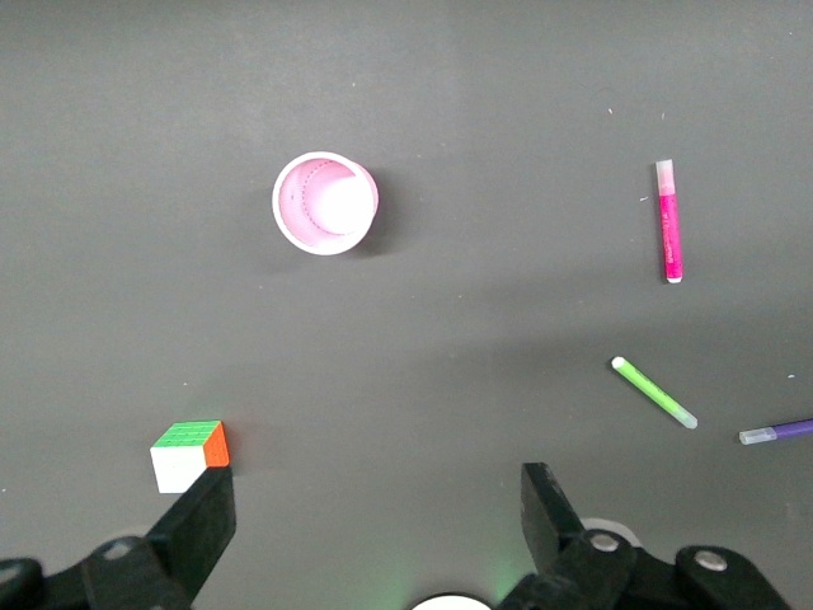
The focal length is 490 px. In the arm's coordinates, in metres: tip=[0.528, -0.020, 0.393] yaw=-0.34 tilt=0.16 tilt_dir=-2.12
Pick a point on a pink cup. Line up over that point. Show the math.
Pink cup: pixel (327, 202)
Spot straight below the gripper: (412, 280)
Gap right in the picture ≈ -0.088 m
Gap up in the picture ≈ 0.087 m
Picture right, in the arm's axes = (cos(yaw), sin(yaw)) = (cos(-0.34), sin(-0.34)) = (0.943, -0.333)
Picture up, in the arm's axes = (-sin(yaw), cos(yaw)) = (0.333, 0.943)
Move = gap right × picture right + gap up × picture up = -0.088 × (0.943, -0.333) + 0.087 × (0.333, 0.943) = (-0.054, 0.111) m
Goal = tip + move = (0.528, -0.020) + (-0.054, 0.111) = (0.474, 0.091) m
Length of the move = √((-0.054)² + 0.111²) = 0.123 m
Lined up before the move (within 0.02 m)? 0.123 ≥ 0.02, so no
